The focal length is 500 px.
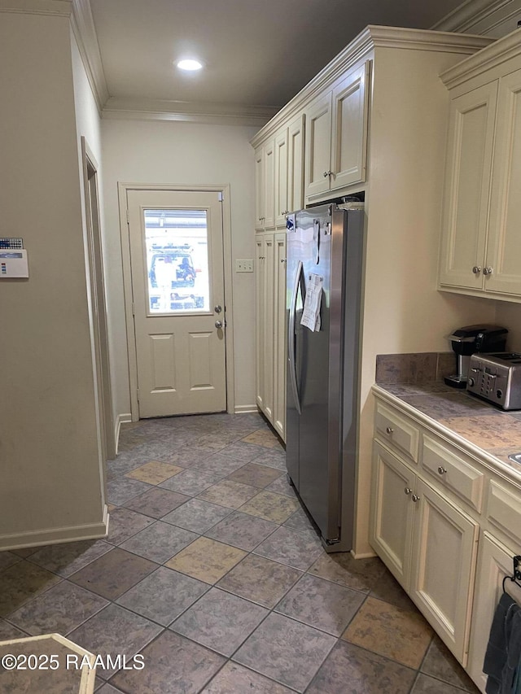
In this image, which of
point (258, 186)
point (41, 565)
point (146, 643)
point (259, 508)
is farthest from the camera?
point (258, 186)

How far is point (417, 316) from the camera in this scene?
234 centimetres

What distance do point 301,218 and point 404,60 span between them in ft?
2.75

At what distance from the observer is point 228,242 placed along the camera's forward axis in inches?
171

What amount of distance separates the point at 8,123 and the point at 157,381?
8.42 feet

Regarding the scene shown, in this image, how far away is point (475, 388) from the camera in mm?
2143

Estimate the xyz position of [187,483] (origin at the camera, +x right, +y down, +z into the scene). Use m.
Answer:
(-0.48, 0.89, 3.29)

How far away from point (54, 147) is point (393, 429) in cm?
198

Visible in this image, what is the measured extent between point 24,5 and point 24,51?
18 cm

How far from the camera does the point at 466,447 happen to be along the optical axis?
1659mm

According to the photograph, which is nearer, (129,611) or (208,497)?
(129,611)

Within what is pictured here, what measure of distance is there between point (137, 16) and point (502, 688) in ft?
10.4

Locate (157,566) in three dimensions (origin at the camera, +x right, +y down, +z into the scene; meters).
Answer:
(-0.50, 1.06, 2.43)

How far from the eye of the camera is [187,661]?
187cm

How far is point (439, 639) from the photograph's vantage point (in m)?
1.95

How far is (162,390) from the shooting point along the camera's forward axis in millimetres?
4469

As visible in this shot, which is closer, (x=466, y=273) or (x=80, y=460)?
(x=466, y=273)

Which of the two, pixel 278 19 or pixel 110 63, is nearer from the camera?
pixel 278 19

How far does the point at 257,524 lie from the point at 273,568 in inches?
15.5

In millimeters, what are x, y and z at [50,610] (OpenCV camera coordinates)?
(-887, 1116, 2131)

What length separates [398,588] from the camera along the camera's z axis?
2.25 meters

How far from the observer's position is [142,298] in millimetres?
4289

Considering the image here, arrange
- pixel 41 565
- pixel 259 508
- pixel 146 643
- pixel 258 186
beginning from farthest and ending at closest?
pixel 258 186, pixel 259 508, pixel 41 565, pixel 146 643
